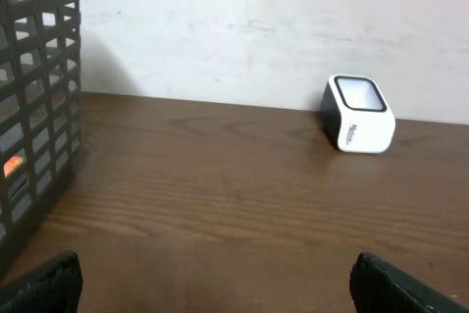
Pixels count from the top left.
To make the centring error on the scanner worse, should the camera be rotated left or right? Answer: Left
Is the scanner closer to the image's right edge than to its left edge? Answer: Yes
